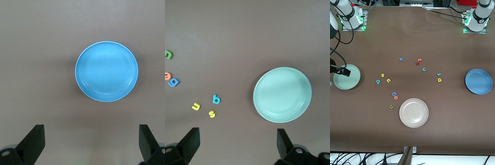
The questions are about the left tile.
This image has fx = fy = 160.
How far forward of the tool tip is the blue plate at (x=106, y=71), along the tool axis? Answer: 362 mm ahead.
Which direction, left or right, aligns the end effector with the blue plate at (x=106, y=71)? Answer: For the blue plate at (x=106, y=71), it's right.
